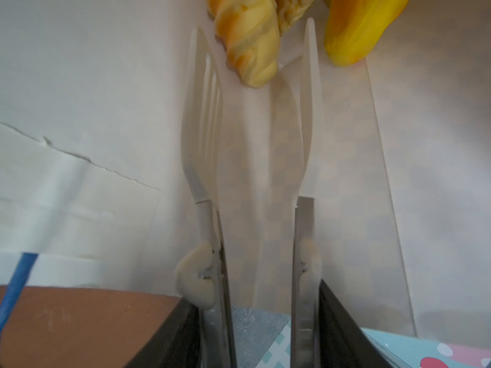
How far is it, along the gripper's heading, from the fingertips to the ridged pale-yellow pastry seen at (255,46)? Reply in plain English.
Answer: Counting only the direction the gripper points, the ridged pale-yellow pastry seen at (255,46) is ahead of the jaw tips by 96 mm.
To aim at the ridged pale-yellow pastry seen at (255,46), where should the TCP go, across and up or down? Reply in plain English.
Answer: Relative to where the gripper currently aims, the ridged pale-yellow pastry seen at (255,46) lies 0 mm to the left and 98 mm up.
